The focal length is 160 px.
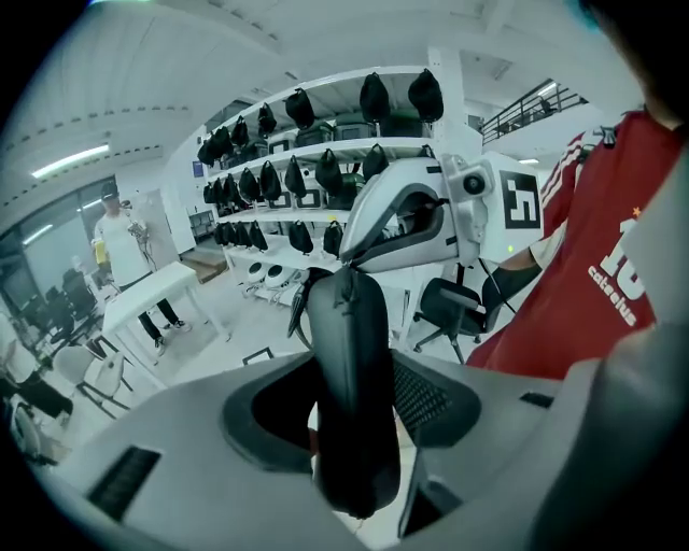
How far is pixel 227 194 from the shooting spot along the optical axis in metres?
1.120

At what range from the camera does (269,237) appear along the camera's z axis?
1.892 meters

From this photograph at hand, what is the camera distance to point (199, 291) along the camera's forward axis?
1045mm

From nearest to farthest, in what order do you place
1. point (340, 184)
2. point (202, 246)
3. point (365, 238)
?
point (365, 238) → point (340, 184) → point (202, 246)

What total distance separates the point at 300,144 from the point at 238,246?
125.3cm

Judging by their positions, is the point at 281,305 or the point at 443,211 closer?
the point at 443,211

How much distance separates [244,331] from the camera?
1.420 metres

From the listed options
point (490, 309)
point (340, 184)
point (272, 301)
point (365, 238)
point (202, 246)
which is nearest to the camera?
point (365, 238)

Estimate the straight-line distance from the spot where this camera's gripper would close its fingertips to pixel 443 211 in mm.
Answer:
131

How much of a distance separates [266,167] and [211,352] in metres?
1.658

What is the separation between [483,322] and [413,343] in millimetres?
636

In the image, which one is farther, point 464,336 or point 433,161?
point 464,336

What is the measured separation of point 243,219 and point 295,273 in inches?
31.66

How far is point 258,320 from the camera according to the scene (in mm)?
1562

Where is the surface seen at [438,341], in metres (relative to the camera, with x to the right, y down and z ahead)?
(0.854, 0.649, 1.365)

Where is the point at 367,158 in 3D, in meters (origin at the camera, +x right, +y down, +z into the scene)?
(0.095, -0.575, 0.713)

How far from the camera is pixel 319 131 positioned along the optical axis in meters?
0.915

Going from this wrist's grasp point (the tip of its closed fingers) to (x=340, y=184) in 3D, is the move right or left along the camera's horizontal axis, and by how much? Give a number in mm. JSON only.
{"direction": "left", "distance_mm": 54}

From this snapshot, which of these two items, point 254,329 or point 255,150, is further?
point 254,329

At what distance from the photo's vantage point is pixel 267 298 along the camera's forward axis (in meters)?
1.674

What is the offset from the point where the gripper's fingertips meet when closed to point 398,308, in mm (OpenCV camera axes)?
(524, 317, 1555)

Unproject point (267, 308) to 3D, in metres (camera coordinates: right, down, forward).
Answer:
(-0.920, 0.397, 1.714)

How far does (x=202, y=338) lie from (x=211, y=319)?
1.240 feet

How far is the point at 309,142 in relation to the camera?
986 mm

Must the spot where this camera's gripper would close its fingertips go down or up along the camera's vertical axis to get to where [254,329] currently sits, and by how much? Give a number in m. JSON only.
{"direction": "down", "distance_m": 0.513}

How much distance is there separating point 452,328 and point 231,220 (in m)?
2.126

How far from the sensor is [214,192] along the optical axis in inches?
45.30
